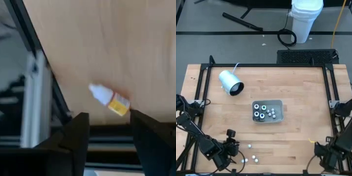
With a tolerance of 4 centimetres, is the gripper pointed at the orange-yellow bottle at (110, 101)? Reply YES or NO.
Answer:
YES
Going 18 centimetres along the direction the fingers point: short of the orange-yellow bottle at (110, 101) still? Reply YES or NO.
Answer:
NO
